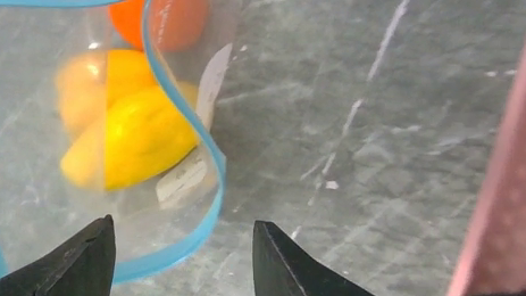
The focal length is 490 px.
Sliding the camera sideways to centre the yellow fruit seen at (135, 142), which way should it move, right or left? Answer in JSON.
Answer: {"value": "left"}
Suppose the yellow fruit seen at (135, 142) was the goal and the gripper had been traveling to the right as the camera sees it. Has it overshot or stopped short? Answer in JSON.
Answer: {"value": "overshot"}
